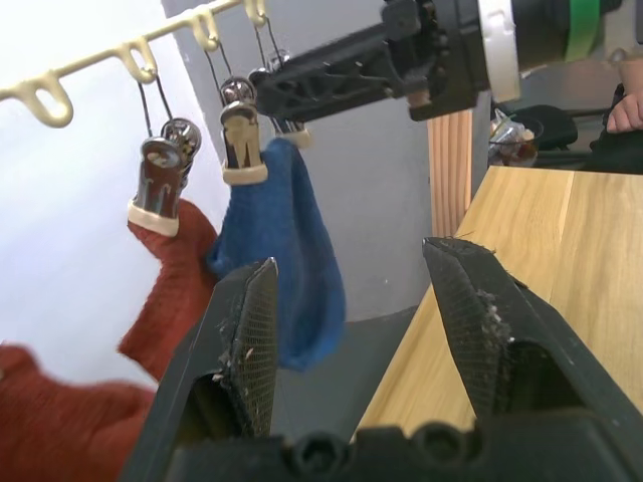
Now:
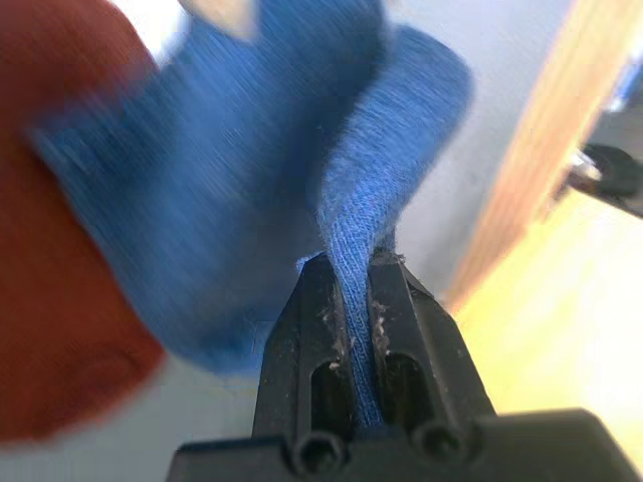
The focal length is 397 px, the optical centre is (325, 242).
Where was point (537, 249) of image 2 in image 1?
[474, 221]
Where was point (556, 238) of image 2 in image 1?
[486, 207]
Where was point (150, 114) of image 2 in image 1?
[226, 240]
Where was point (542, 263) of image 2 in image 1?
[481, 229]
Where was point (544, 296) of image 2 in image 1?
hidden
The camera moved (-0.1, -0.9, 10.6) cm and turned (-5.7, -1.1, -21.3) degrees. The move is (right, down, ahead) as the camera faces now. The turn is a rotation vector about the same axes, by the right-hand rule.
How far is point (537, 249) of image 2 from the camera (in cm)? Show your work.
Match in image 1: (474, 221)
Lens distortion: small
Without the rotation = (474, 221) rotated by (5.7, 1.1, 21.3) degrees = (488, 240)
Disparity in x = 488 - 537 = -49 px
Pixels from centre = 488 - 325 = 163 px
Depth = (focal length × move right - pixels from centre × move ahead) / disparity = (397 × (-0.1) - 163 × 10.6) / (-49) = (-39.7 - 1727.8) / (-49) = -1767.5 / (-49) = 36.1 cm
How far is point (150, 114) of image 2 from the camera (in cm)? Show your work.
Match in image 1: (226, 240)
Lens distortion: small
Without the rotation = (226, 240) rotated by (5.7, 1.1, 21.3) degrees = (248, 167)
Disparity in x = 248 - 150 = 98 px
Pixels from centre = 248 - 325 = -77 px
Depth = (focal length × move right - pixels from centre × move ahead) / disparity = (397 × (-0.1) - (-77) × 10.6) / 98 = (-39.7 - (-816.2)) / 98 = 776.5 / 98 = 7.9 cm
